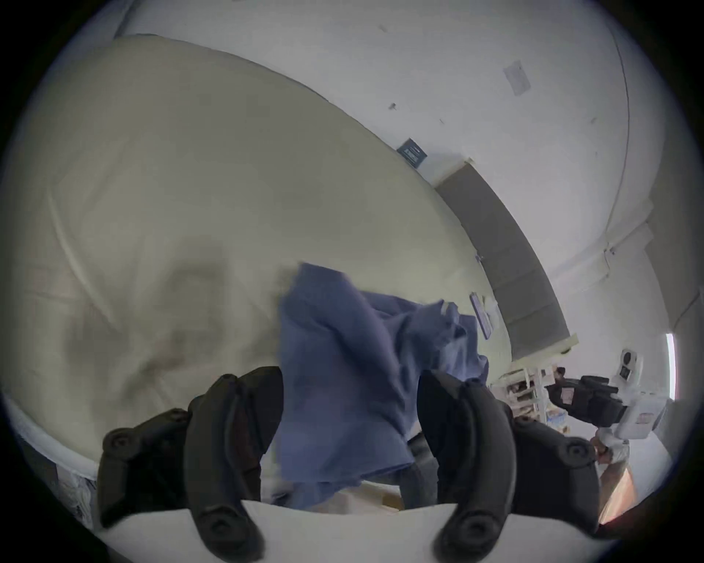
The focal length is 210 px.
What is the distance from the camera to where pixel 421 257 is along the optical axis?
44.6 cm

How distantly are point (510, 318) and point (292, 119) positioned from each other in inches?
40.60

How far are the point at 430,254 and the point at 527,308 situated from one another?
1.986ft

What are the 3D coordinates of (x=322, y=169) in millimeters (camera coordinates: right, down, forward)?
(-53, -198, 329)

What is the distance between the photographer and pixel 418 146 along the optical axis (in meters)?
1.033

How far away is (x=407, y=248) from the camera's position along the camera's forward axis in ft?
1.370

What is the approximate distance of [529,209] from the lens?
1.443 m

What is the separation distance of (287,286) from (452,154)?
1.402 metres

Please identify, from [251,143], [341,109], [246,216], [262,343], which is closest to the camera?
[262,343]

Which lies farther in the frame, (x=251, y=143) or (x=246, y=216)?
(x=251, y=143)

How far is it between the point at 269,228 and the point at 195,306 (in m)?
0.110

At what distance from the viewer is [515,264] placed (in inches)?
30.03

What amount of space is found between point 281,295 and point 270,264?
0.032 m

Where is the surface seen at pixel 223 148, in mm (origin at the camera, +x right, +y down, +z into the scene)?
(-163, -168, 194)

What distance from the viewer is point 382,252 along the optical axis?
337 mm

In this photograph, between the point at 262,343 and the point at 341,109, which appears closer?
the point at 262,343

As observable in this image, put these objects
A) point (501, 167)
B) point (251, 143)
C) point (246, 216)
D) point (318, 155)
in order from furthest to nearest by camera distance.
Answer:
point (501, 167) > point (318, 155) > point (251, 143) > point (246, 216)

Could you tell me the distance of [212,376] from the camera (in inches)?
4.43

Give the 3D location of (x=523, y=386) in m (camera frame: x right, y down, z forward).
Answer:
(2.375, 1.446, 2.017)

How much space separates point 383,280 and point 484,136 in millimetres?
1378

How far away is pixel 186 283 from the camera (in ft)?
0.406

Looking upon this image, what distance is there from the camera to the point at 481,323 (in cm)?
60.2

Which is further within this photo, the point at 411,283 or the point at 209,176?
the point at 411,283
